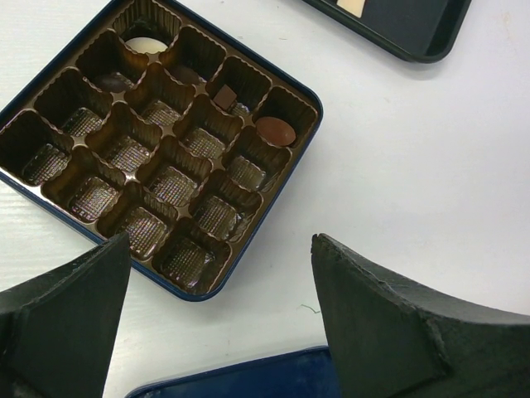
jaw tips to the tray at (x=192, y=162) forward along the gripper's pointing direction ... 0.113 m.
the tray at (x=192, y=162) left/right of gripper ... Left.
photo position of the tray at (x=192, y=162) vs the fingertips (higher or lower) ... Higher.
